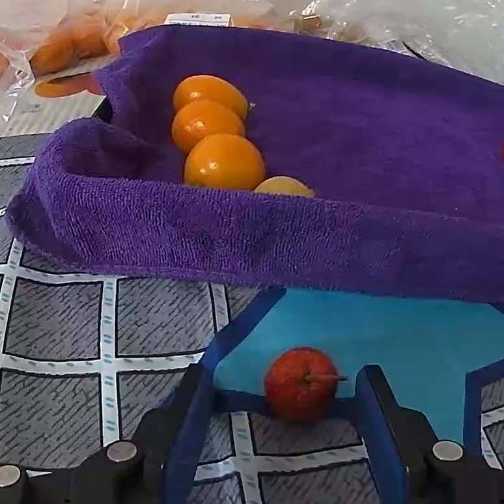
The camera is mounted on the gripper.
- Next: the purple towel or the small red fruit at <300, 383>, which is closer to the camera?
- Looking at the purple towel and the small red fruit at <300, 383>, what sits nearer the lens is the small red fruit.
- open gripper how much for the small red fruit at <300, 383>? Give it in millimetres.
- The small red fruit at <300, 383> has a width of 21 mm.
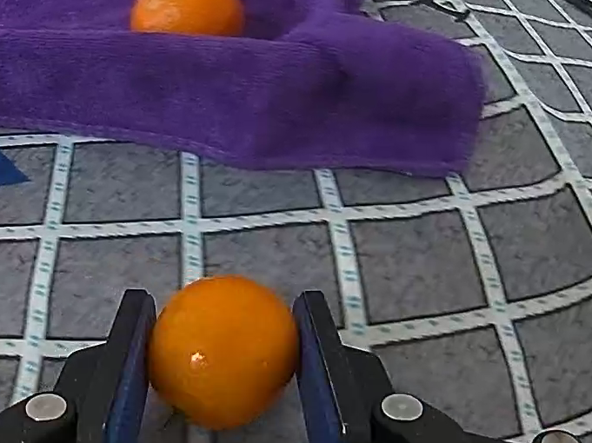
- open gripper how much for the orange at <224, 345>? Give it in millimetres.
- The orange at <224, 345> has a width of 28 mm.
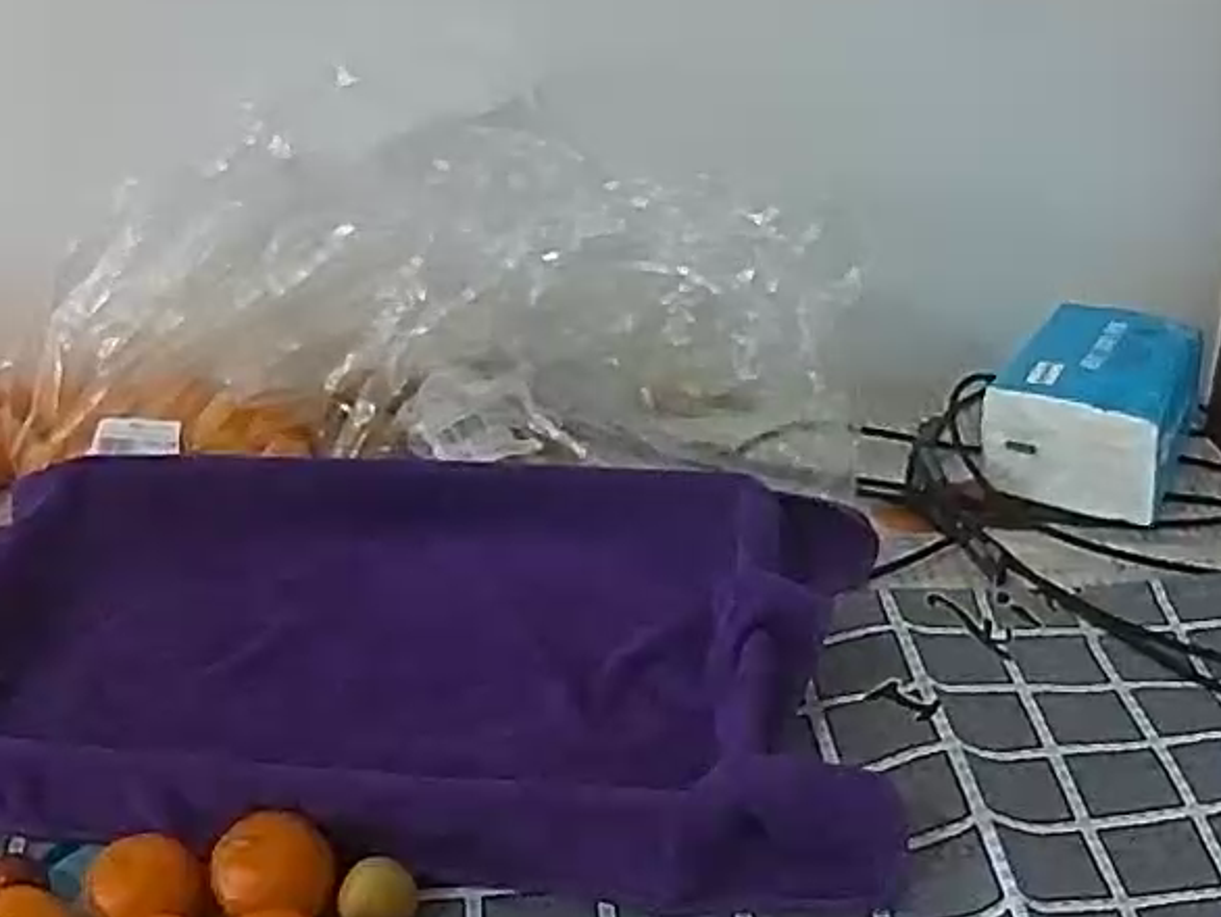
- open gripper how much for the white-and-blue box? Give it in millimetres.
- The white-and-blue box has a width of 95 mm.
